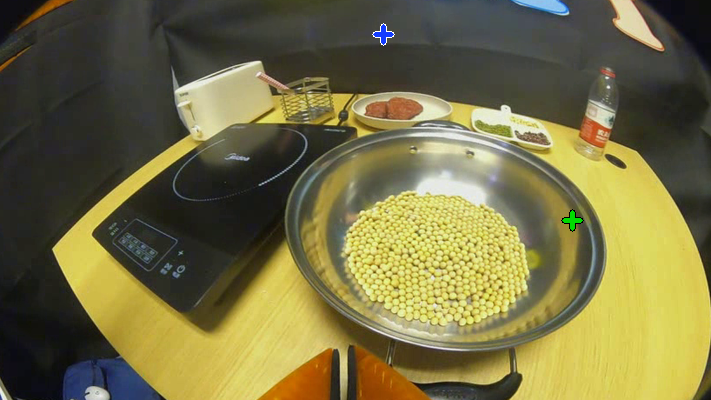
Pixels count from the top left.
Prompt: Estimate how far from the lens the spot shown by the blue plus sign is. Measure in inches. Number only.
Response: 23.3

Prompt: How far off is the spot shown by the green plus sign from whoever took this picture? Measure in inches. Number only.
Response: 8.5

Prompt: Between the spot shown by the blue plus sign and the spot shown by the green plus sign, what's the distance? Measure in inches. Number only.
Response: 25.0

